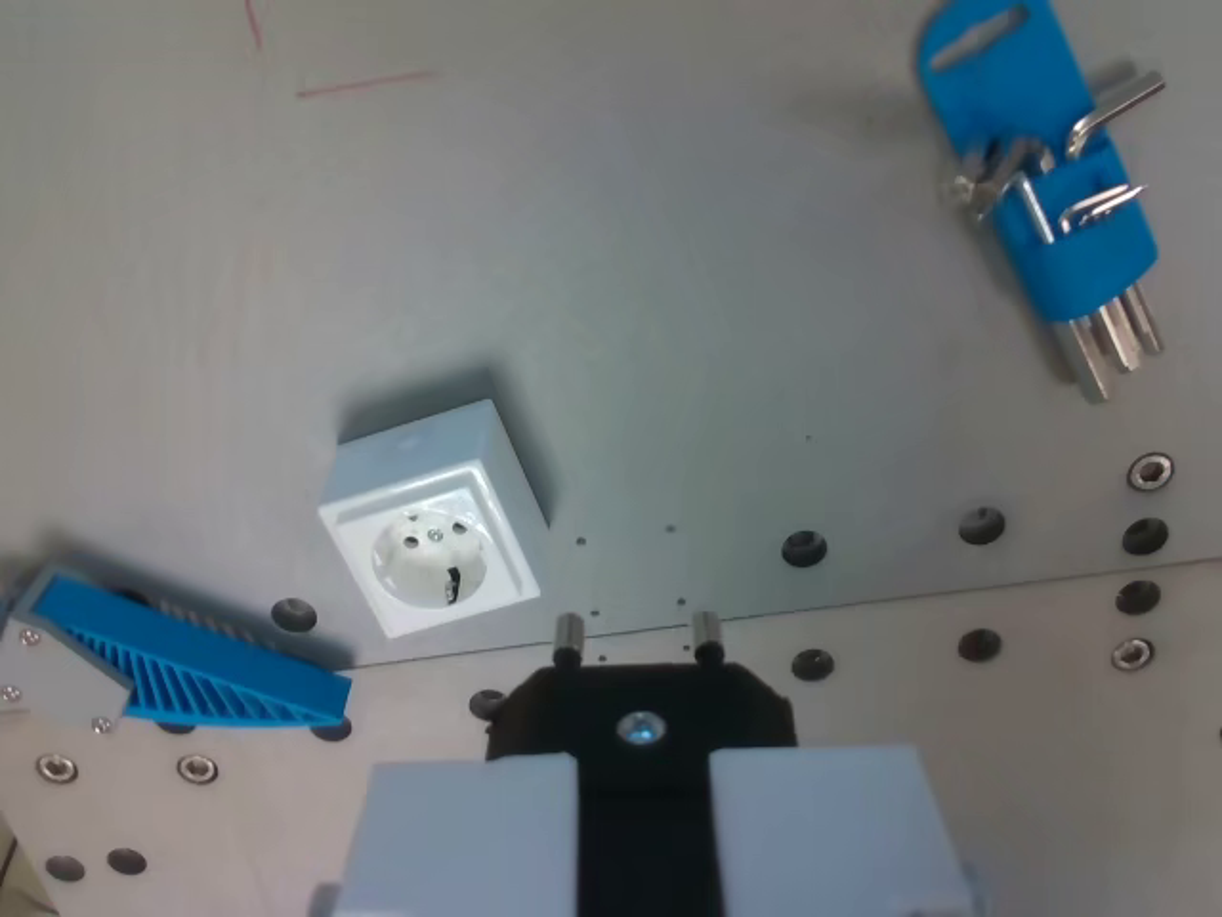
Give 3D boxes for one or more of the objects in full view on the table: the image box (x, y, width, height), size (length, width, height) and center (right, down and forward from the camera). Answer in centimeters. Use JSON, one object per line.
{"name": "white power socket", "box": [319, 401, 227, 237], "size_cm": [6.1, 5.7, 4.8], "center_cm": [-5.9, 1.8, 40.4]}

